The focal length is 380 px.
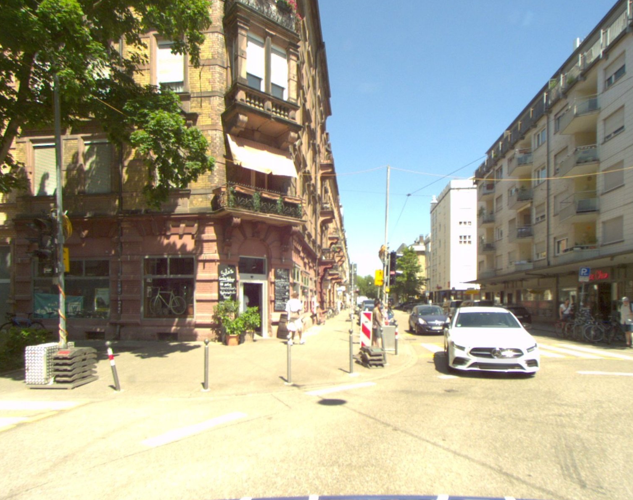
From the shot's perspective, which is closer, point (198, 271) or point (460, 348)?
point (460, 348)

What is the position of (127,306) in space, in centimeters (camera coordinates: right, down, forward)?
(-650, 198, 1292)

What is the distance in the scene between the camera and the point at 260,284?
14.4m

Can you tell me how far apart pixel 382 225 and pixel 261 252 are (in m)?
4.65

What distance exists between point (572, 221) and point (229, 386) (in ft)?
74.5

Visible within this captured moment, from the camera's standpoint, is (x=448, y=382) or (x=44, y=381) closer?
(x=44, y=381)

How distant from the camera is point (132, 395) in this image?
22.5 ft

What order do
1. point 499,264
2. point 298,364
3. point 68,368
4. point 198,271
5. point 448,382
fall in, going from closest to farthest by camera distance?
point 68,368 < point 448,382 < point 298,364 < point 198,271 < point 499,264

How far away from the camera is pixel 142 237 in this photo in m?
13.2

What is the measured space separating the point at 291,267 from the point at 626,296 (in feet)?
54.9

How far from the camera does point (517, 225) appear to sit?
104ft

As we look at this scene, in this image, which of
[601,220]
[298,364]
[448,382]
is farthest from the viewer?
[601,220]

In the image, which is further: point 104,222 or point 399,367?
point 104,222

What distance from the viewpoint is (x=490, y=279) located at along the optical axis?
107 ft

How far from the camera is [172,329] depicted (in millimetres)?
12679

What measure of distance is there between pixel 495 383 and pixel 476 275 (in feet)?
105

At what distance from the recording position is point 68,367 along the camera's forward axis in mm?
7014

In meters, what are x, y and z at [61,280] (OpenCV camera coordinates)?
(-8.98, 1.13, 13.34)

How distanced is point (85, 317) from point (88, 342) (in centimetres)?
90

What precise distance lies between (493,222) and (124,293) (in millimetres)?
33396

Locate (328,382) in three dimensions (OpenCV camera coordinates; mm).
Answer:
(244, 2885, 7996)

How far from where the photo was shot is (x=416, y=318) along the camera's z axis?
62.6ft

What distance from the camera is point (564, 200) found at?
24.6 meters
